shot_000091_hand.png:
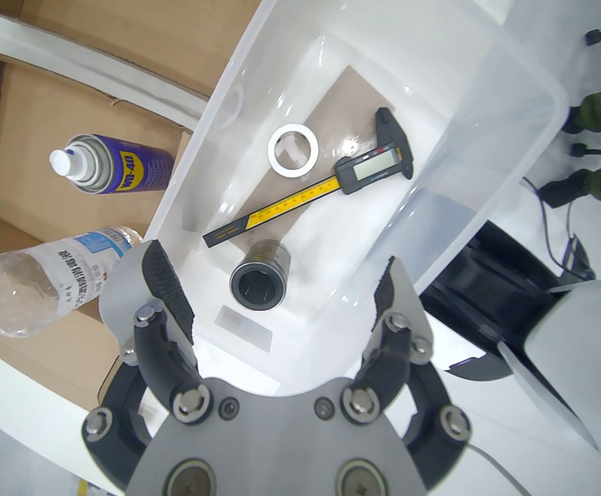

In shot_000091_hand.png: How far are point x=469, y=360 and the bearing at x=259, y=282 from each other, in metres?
approx. 0.881 m
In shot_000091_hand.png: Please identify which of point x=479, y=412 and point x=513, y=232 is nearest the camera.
point x=513, y=232
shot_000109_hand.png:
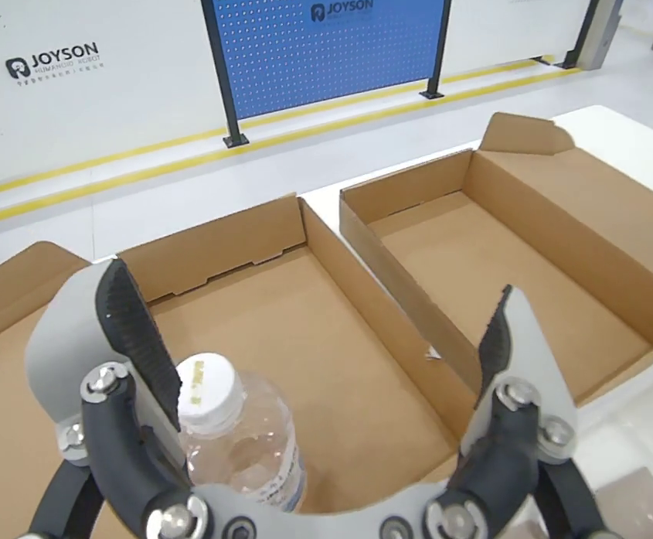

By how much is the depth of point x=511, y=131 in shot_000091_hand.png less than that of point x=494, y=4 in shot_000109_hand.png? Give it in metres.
2.439 m
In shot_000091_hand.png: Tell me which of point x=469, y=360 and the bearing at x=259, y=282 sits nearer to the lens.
the bearing at x=259, y=282
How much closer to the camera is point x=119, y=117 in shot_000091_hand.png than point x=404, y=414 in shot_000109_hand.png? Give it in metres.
0.092 m
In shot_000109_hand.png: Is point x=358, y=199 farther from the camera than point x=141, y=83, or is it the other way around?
point x=141, y=83
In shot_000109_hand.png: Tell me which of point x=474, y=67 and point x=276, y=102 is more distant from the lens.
point x=474, y=67
